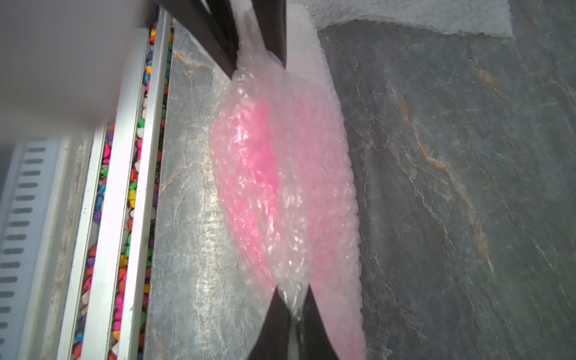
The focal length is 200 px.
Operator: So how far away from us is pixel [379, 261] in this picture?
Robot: Along the camera's viewing axis, pixel [379, 261] is 17.9 centimeters out.
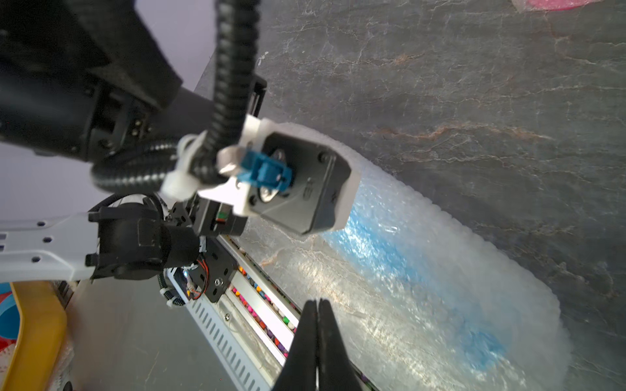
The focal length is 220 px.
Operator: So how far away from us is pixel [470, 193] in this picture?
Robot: Along the camera's viewing axis, pixel [470, 193] is 23.6 centimeters out.
